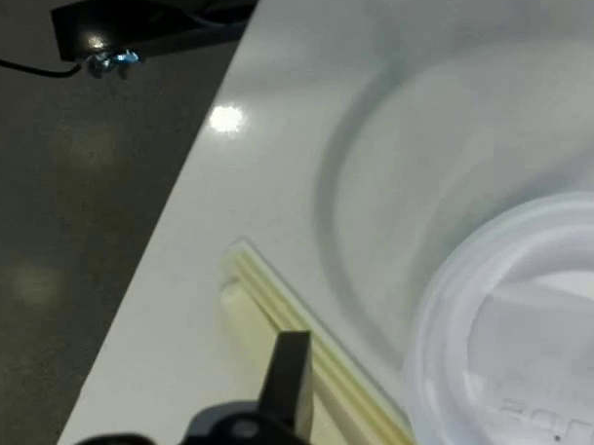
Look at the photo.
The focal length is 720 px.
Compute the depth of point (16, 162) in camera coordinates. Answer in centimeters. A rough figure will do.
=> 136 cm
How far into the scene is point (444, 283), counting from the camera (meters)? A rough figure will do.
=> 0.20 m
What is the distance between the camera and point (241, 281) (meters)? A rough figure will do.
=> 0.22 m
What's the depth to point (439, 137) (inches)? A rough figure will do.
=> 8 in
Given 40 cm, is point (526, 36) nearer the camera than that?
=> yes
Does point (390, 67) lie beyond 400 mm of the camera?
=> no
